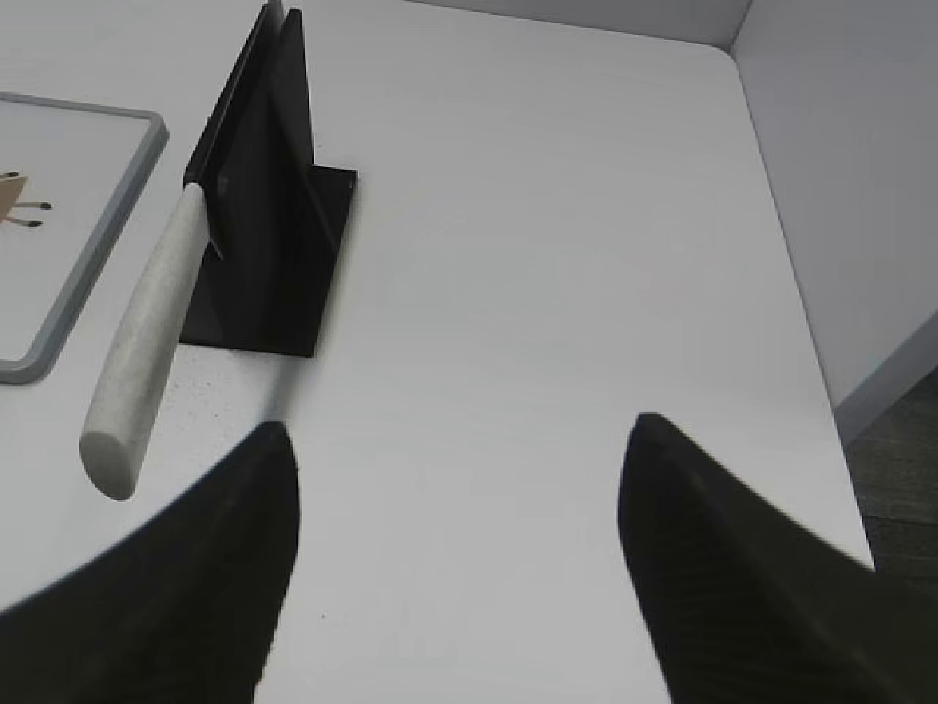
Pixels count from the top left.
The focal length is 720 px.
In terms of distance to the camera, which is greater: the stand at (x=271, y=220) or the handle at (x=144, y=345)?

stand

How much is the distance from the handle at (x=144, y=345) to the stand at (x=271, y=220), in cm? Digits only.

14.9

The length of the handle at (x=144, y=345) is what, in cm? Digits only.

13.1

